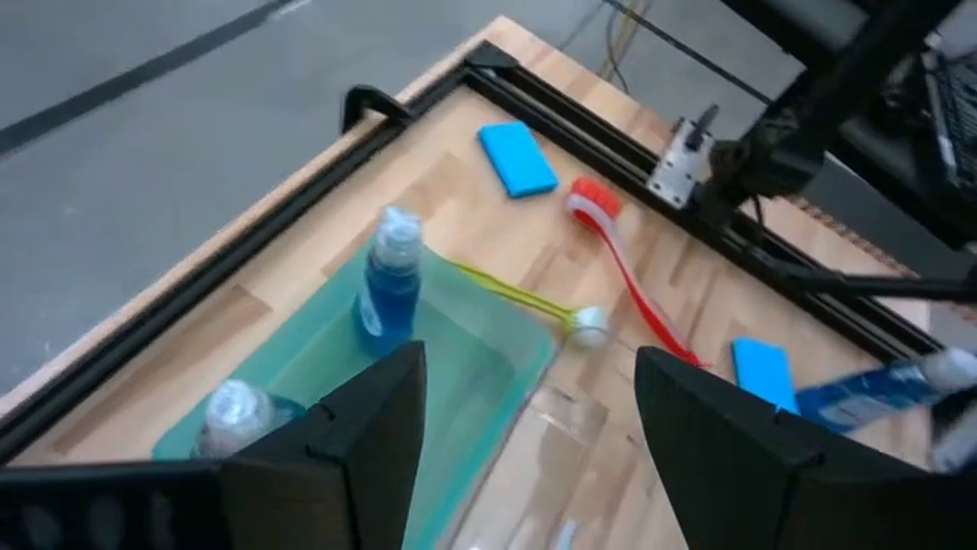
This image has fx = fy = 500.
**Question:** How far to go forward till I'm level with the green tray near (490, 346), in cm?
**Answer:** 33.6cm or so.

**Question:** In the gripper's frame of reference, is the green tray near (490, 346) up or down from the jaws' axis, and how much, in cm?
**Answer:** Go 17.1cm down.

